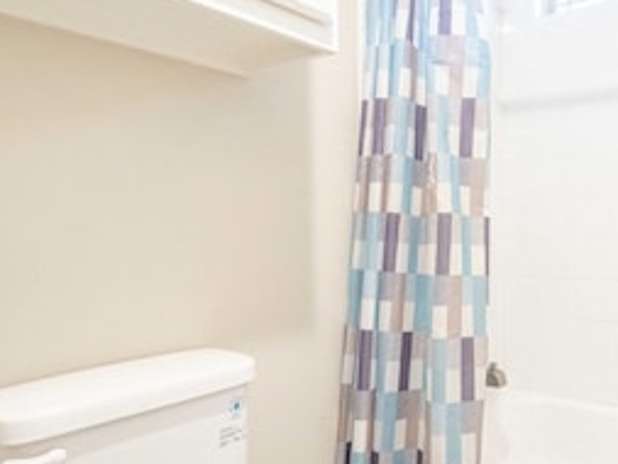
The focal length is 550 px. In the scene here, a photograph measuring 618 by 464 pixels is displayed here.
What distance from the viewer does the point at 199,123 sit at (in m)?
1.26

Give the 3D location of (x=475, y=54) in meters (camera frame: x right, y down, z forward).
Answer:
(0.44, -0.46, 1.36)

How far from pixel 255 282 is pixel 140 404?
42 centimetres

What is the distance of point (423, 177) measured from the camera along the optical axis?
4.54 feet

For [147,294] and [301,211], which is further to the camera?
[301,211]

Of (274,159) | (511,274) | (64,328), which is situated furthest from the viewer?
(511,274)

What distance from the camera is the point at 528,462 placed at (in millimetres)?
1867

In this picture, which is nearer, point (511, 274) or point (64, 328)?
point (64, 328)

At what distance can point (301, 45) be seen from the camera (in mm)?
1069

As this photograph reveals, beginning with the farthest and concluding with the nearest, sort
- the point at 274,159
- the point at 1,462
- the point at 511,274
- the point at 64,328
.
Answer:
the point at 511,274 > the point at 274,159 > the point at 64,328 > the point at 1,462

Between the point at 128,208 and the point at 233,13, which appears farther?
the point at 128,208

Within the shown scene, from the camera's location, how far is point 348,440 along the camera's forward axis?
4.75 feet

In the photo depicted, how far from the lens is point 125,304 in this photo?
1168 millimetres

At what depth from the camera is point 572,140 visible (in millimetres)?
1862

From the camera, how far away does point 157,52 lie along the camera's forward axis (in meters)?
1.18

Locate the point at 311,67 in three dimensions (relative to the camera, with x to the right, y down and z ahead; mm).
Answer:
(35, -409, 1435)

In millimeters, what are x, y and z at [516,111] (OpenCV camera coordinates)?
(835, -483, 2047)

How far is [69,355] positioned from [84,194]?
0.91ft

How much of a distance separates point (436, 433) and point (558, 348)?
0.85m

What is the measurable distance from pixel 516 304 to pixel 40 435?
5.36ft

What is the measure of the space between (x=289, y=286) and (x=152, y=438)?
491mm

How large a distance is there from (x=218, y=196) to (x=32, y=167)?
12.9 inches

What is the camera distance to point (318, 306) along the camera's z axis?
57.3 inches
